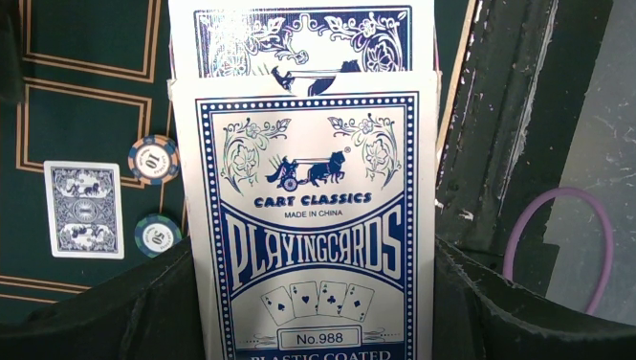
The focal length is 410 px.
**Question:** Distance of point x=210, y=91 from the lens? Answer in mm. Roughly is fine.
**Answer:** Approx. 99 millimetres.

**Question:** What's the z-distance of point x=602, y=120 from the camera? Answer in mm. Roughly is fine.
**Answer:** Approx. 345 millimetres.

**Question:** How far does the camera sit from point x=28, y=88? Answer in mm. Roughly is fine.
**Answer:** Approx. 347 millimetres.

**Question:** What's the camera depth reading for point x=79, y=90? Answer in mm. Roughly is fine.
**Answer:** Approx. 347 millimetres.

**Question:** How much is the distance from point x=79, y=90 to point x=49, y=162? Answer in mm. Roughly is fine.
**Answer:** Approx. 69 millimetres.

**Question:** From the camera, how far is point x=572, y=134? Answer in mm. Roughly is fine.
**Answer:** Approx. 348 millimetres.

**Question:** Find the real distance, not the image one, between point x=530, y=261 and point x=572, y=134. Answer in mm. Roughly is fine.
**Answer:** Approx. 124 millimetres.

